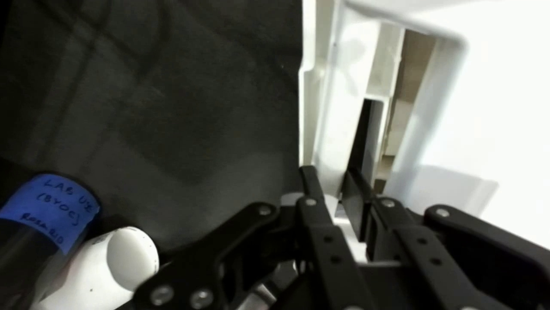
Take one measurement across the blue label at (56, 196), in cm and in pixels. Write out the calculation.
Real span: about 4.6 cm
Opposite edges: (38, 230), (67, 178)
Span in pixels = sqrt((67 - 38)^2 + (230 - 178)^2) = 60 px
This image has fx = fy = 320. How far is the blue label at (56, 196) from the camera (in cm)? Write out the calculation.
Depth = focal length * real span / span in pixels = 320 * 4.6 / 60 = 24.5 cm
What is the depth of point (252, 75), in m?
0.194
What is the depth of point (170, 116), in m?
0.216
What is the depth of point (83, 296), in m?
0.234
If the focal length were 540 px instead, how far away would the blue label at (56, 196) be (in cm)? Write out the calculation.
Depth = focal length * real span / span in pixels = 540 * 4.6 / 60 = 41.4 cm
